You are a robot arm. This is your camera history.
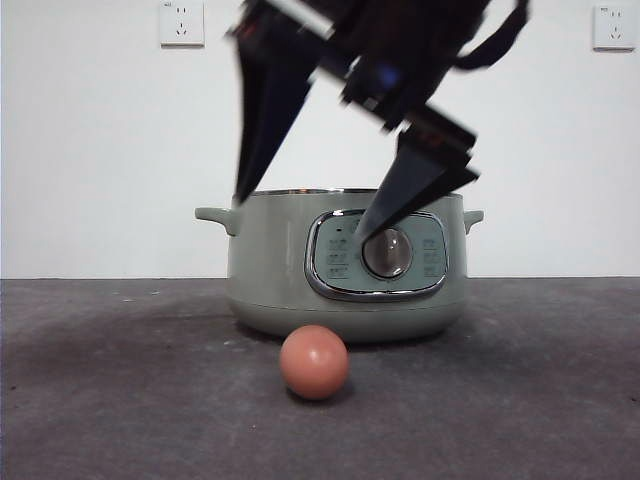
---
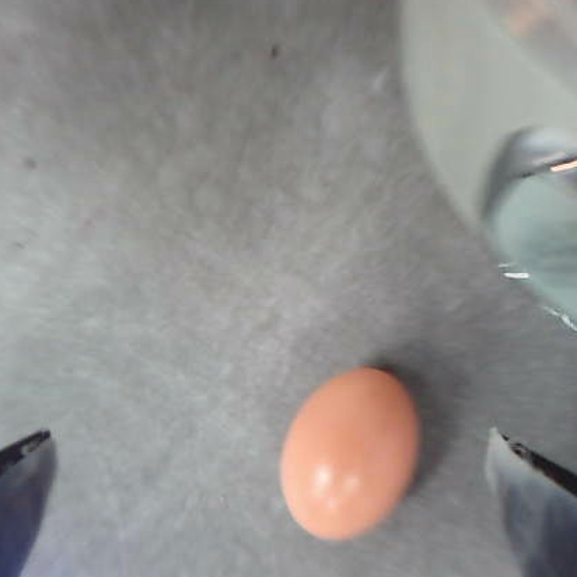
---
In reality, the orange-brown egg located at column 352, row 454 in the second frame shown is 0.047 m wide.
